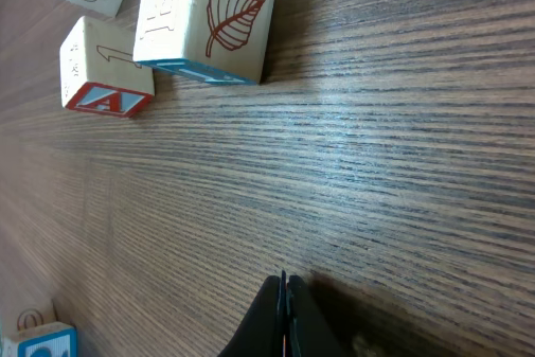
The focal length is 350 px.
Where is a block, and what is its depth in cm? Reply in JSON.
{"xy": [203, 19], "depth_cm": 9.2}
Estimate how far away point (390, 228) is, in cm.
8.1
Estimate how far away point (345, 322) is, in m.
0.088
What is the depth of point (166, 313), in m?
0.141
